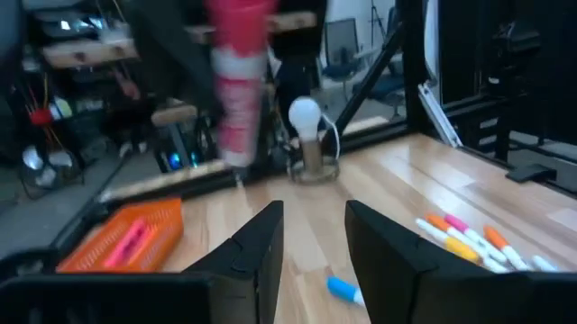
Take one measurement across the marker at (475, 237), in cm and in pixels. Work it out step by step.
Actual size ≈ 8.3 cm
Endpoints: (446, 215), (506, 261)
Size in pixels = √((506 - 446)² + (261 - 215)²) = 76 px
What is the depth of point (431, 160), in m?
0.53
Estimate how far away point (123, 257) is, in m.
0.43
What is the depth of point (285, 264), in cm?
37.2
